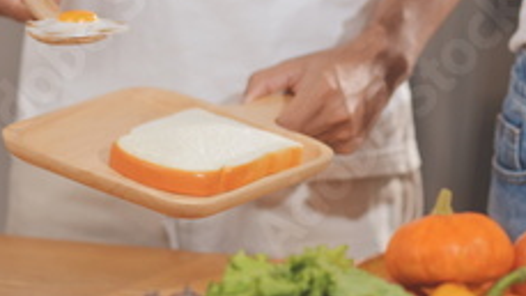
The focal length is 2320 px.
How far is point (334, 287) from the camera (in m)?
1.386
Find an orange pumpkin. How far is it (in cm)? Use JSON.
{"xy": [449, 248], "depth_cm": 146.0}
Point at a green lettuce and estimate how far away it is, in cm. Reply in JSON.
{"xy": [334, 290], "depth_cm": 138.4}
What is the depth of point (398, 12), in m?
2.177
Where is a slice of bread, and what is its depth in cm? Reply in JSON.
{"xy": [200, 152], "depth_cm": 183.6}
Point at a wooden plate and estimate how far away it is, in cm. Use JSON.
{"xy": [132, 108], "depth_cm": 198.0}
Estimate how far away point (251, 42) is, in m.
2.181
